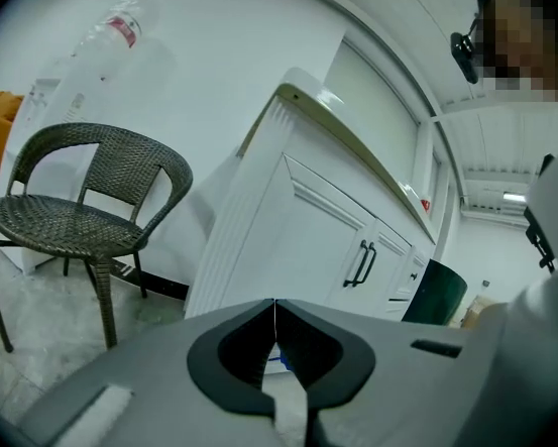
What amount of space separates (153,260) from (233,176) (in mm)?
563

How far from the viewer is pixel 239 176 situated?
218 millimetres

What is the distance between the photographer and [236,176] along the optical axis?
0.217m

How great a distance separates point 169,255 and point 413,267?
3.615ft

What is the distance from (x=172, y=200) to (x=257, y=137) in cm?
25.8

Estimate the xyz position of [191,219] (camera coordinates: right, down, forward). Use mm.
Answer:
(-400, -19, 638)

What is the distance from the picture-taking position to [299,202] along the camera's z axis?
0.877ft

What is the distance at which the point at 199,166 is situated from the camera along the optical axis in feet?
2.020

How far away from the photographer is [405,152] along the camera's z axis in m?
1.428

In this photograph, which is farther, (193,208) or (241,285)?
(193,208)

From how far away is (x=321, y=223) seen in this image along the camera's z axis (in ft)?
0.967

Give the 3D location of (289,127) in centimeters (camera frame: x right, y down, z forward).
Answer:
(1.7, -16.2, 23.3)

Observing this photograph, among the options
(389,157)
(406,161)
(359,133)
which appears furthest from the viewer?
(406,161)

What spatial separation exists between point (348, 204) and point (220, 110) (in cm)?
71.6

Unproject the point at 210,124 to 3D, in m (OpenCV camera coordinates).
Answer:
(-0.315, -0.459, 0.598)

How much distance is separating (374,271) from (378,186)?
251 millimetres

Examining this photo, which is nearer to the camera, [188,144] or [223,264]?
[223,264]

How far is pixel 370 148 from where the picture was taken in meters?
0.271

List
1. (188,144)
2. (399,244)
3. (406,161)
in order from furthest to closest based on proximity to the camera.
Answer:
(406,161) > (188,144) > (399,244)

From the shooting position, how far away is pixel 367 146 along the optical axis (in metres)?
0.266

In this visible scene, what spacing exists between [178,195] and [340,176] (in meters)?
0.379

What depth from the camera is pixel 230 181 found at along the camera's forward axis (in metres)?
0.676

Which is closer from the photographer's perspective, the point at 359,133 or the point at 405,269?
the point at 359,133
